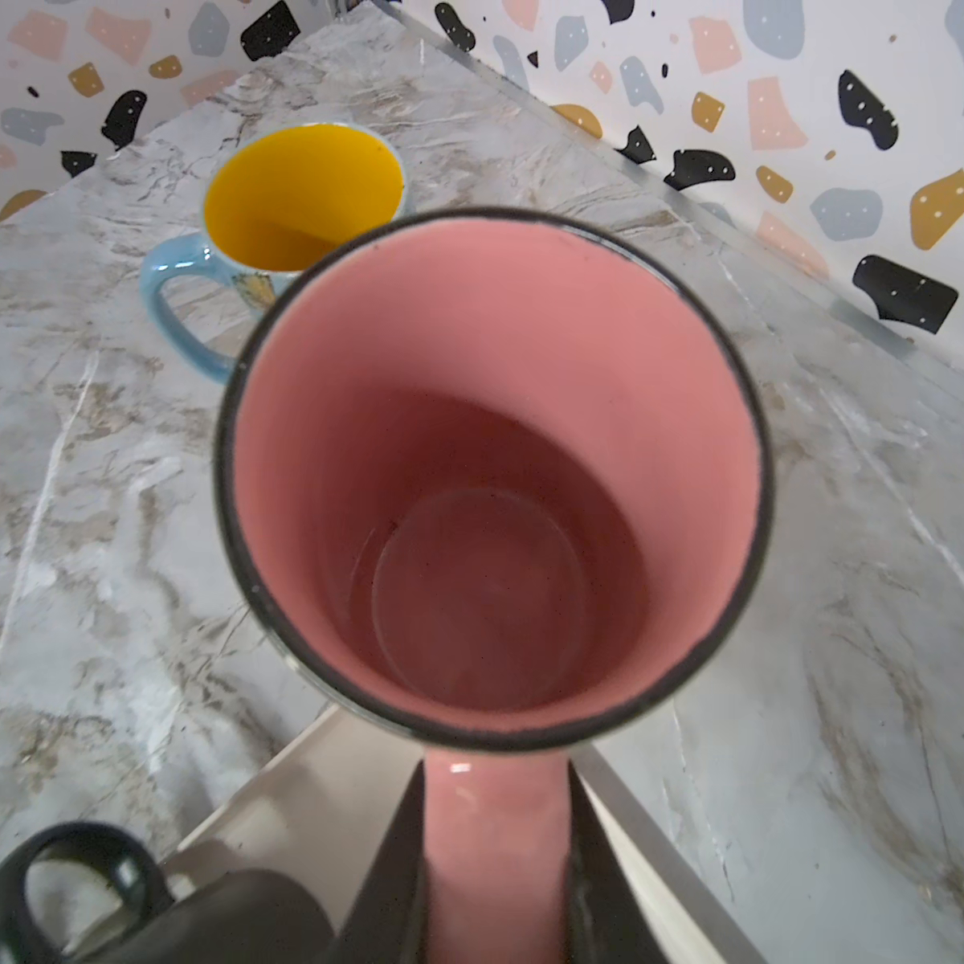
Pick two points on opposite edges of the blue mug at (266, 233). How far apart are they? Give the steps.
Real size ~ 13.0 cm
Endpoints: (162, 332), (374, 133)
Size in pixels = sqrt((374 - 162)**2 + (332 - 133)**2) = 291 px
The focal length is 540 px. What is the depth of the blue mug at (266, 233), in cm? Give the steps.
Depth = focal length * real size / size in pixels = 540 * 13.0 / 291 = 24.1 cm
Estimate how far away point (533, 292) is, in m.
0.104
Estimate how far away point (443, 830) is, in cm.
7.3
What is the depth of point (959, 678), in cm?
24.8
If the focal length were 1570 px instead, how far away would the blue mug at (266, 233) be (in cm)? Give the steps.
Depth = focal length * real size / size in pixels = 1570 * 13.0 / 291 = 70.1 cm
